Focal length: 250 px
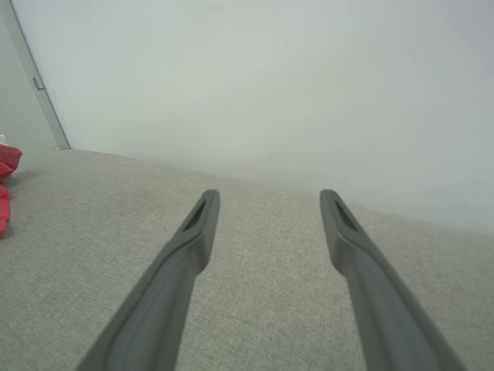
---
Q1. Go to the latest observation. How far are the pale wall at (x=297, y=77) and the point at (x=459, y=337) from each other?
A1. 41.9 centimeters

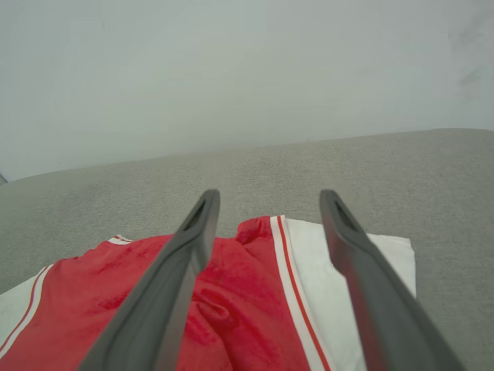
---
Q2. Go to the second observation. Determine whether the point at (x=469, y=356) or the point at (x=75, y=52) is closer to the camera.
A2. The point at (x=469, y=356)

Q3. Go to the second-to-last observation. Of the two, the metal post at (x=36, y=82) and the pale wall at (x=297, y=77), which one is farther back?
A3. The metal post

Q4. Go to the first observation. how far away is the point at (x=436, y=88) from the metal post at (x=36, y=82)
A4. 103.6 centimeters

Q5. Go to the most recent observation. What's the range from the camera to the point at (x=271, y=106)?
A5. 58.5 centimeters

